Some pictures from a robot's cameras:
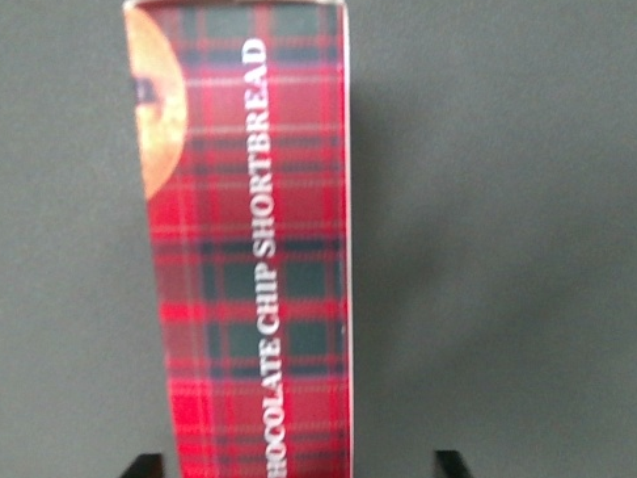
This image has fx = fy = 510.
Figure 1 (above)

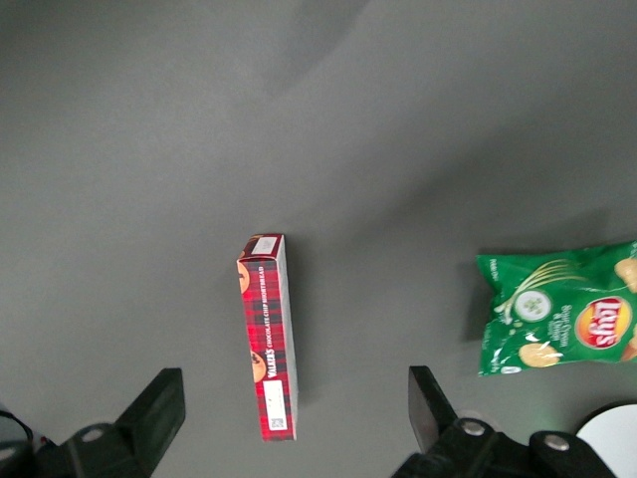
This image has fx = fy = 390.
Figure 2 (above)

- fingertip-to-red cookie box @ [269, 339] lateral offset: 0.042 m to the left
